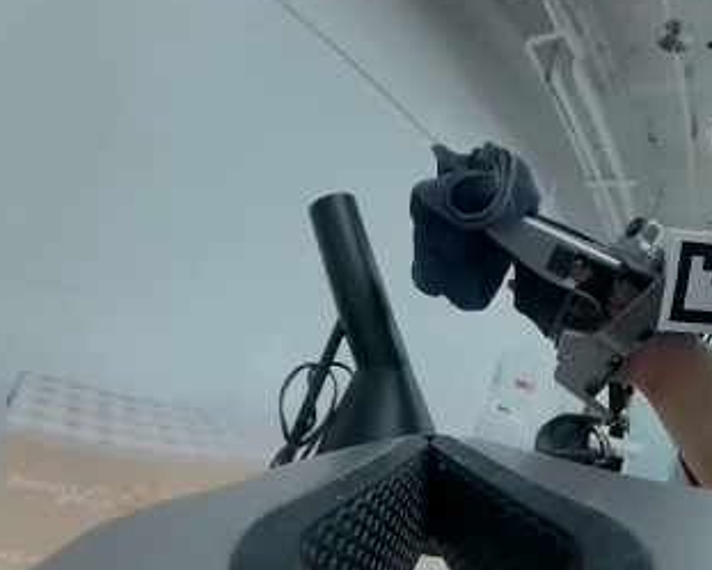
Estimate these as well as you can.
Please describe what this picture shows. A hand-operated metal gripper holds a bunched dark cloth near a black tube-like object with a cable, while the textured black jaws of another gripper appear at the bottom edge.
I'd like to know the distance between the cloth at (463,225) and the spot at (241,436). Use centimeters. 95.9 cm
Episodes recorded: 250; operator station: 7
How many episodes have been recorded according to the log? The log states that 250 episodes have been recorded.
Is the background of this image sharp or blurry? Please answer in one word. Blurry
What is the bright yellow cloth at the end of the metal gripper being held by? The cloth is dark blue-grey, not yellow.
